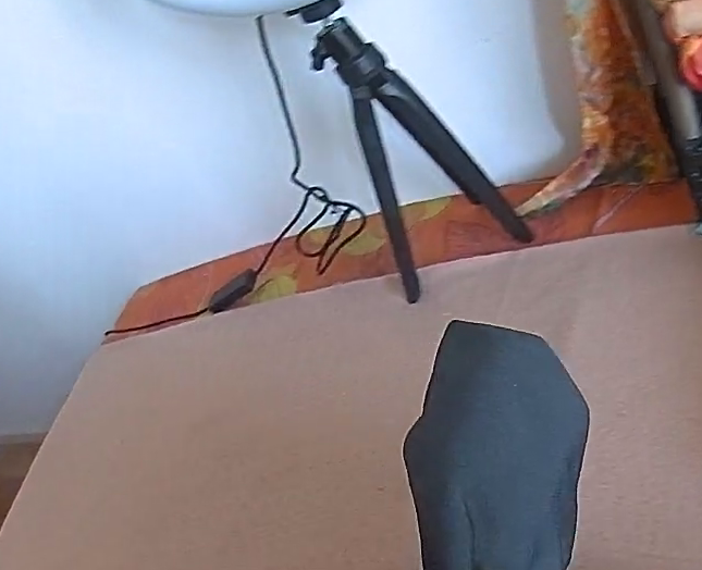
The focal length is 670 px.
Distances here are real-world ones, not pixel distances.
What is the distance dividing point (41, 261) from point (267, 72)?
53.3 cm

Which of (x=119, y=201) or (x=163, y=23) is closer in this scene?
(x=163, y=23)

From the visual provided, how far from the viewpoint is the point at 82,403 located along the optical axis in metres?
0.72

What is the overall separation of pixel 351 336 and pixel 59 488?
363mm

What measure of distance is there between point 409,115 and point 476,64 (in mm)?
85

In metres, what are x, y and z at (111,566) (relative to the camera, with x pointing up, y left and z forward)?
(-0.218, 0.203, 0.489)

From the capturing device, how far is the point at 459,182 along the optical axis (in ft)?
1.57

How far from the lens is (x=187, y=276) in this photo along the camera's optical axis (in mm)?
785

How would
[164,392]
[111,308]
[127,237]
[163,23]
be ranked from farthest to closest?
[111,308] → [127,237] → [164,392] → [163,23]

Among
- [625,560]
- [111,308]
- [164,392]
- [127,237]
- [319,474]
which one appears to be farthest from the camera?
[111,308]

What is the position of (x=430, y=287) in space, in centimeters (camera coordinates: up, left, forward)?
(-0.2, -5.9, 50.2)

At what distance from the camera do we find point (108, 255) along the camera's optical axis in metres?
0.84

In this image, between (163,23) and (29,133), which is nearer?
(163,23)

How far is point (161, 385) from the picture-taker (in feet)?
2.07

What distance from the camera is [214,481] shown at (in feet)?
1.59

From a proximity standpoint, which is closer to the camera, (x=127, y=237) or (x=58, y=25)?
(x=58, y=25)

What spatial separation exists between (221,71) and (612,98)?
327 millimetres

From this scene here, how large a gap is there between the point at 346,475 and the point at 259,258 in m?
0.34

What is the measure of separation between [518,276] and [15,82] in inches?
22.07

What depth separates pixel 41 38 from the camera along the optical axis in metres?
0.58

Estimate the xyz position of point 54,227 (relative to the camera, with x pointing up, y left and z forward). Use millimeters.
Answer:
(89, 392, 830)

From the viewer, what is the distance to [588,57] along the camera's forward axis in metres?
0.39

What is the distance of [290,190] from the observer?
65.0 cm
